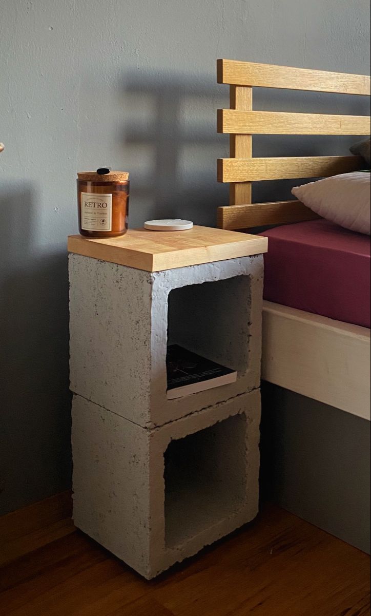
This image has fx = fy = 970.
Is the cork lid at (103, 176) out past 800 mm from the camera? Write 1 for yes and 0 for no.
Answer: 1
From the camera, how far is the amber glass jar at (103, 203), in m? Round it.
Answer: Roughly 1.44 m from the viewpoint.
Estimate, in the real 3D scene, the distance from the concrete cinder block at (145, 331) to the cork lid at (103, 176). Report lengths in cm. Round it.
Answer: Roughly 24 cm.
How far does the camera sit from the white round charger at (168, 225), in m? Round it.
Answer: It's 1.55 m away.
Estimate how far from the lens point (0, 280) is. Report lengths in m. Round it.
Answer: Depth: 1.52 m.
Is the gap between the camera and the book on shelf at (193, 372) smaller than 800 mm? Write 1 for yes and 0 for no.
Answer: 0
